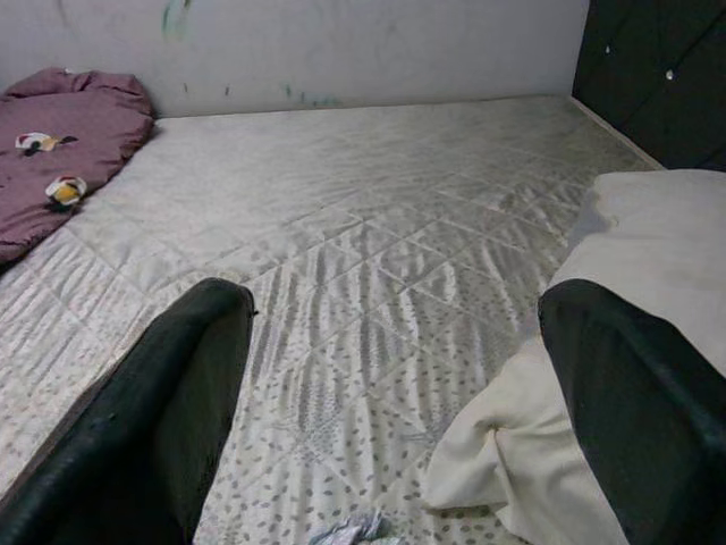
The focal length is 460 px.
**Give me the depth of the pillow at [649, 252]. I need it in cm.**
49.1 centimetres

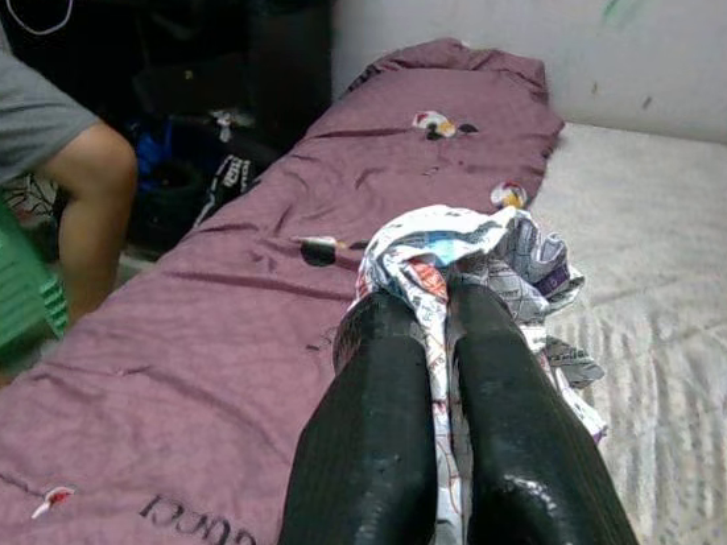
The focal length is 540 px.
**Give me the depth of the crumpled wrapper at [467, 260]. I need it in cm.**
9.4 centimetres

